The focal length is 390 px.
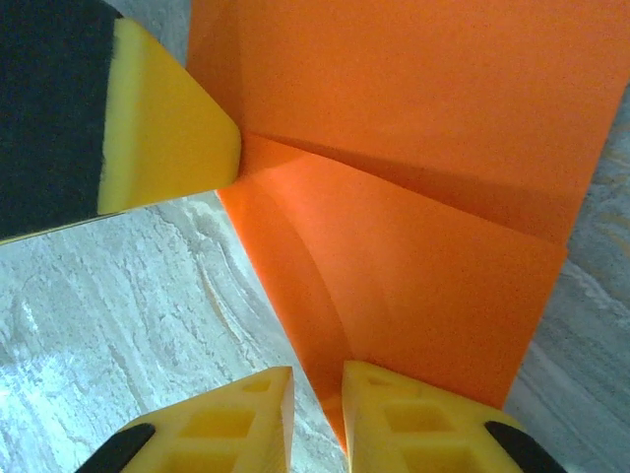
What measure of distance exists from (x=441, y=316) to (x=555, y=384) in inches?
0.96

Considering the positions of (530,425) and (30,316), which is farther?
(30,316)

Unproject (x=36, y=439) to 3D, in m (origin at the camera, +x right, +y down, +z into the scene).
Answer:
(-0.133, 0.096, 0.181)

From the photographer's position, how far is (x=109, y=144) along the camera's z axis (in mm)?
66

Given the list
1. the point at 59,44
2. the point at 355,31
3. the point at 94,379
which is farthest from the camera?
the point at 94,379

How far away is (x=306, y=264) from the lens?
0.309ft

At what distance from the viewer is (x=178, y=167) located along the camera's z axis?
0.08 metres

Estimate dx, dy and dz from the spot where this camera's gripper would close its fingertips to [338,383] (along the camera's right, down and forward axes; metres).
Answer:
(0.004, 0.000, 0.000)

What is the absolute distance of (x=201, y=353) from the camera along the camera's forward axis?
0.12m

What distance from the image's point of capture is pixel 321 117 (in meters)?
0.09

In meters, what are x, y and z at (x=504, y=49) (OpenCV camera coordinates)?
(0.035, -0.034, 0.070)

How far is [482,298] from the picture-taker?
75 millimetres

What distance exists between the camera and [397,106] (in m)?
0.08

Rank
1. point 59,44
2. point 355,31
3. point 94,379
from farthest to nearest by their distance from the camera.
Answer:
point 94,379, point 355,31, point 59,44

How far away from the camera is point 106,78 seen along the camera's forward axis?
0.214 feet

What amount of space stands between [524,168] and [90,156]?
7.7 cm

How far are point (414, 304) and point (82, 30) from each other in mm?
79

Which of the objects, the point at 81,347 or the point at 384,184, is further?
the point at 81,347

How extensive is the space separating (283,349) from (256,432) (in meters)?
0.04

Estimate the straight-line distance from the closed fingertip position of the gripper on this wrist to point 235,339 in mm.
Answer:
31

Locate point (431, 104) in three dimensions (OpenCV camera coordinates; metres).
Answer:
(0.023, -0.026, 0.077)

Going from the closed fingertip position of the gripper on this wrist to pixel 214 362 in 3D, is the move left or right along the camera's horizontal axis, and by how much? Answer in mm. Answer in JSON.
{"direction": "left", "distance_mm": 32}

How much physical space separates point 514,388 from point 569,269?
27 millimetres

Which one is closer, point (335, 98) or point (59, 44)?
point (59, 44)

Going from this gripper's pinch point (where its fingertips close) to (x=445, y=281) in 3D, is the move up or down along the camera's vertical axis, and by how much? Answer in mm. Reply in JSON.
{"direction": "up", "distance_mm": 26}

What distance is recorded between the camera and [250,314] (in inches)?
4.23

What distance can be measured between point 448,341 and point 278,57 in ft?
0.25
